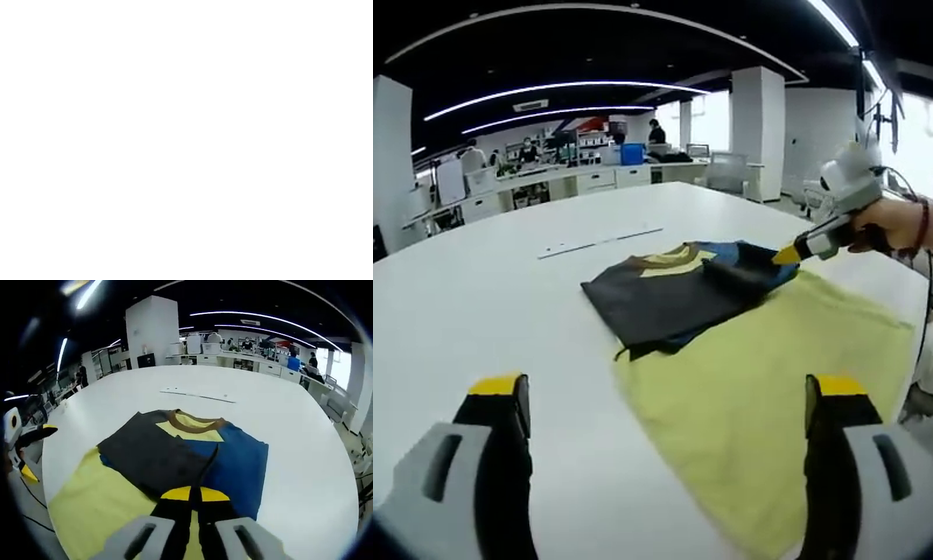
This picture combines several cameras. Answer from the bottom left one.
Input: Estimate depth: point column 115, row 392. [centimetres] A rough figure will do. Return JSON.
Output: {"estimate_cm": 56}
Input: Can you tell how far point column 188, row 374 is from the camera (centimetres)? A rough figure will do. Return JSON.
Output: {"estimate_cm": 68}
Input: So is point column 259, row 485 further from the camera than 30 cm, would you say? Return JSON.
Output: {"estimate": false}
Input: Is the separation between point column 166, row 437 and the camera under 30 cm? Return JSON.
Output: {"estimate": true}
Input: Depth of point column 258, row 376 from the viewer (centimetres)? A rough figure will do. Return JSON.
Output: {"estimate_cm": 66}
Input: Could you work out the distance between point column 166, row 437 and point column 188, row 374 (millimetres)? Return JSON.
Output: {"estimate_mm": 550}
